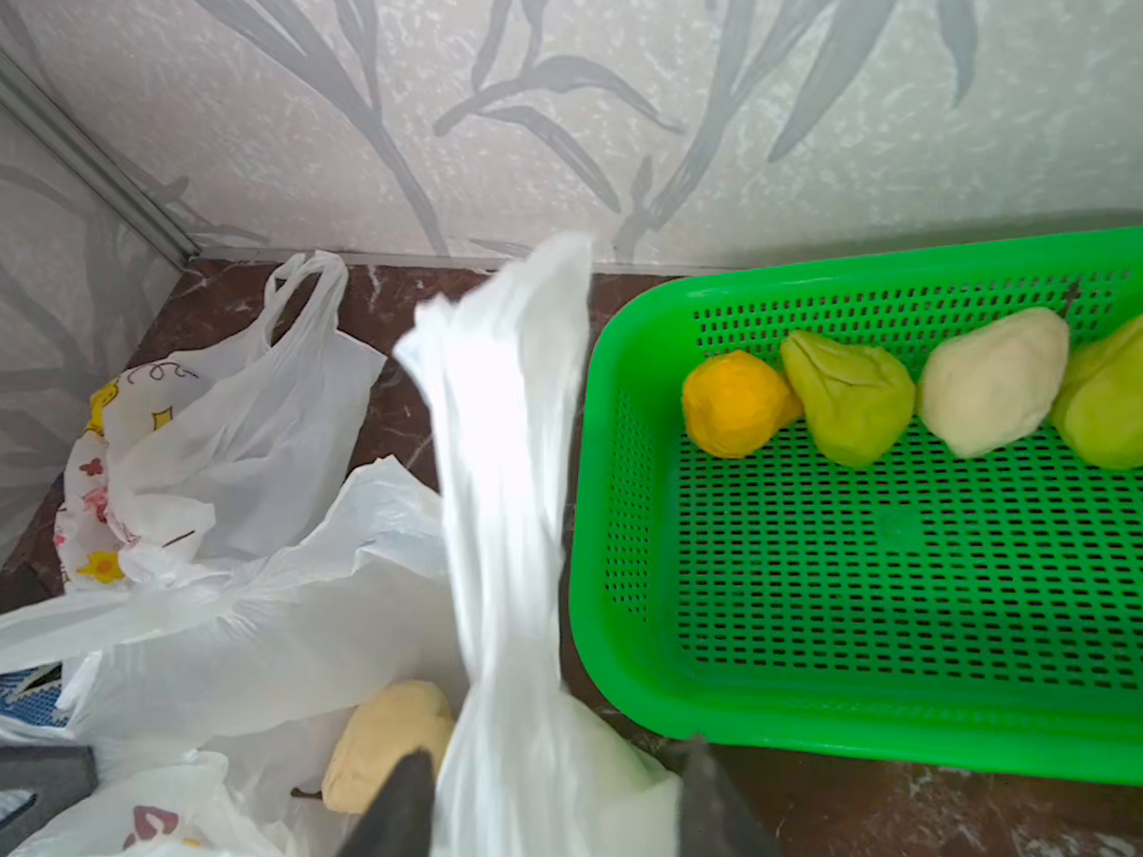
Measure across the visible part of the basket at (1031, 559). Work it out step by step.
Physical span ≈ 27.5 cm
Endpoints: (1010, 772), (1063, 236)
Span in the image = √((1063 − 1010)² + (772 − 236)²) = 539 px
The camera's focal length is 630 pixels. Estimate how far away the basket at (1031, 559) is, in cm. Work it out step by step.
Distance = focal length × physical span ÷ span in the image = 630 × 27.5 ÷ 539 = 32.1 cm
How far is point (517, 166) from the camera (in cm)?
55.2
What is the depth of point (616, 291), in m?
0.571
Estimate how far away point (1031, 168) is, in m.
0.418
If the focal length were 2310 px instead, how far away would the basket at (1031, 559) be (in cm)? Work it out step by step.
Distance = focal length × physical span ÷ span in the image = 2310 × 27.5 ÷ 539 = 117.9 cm
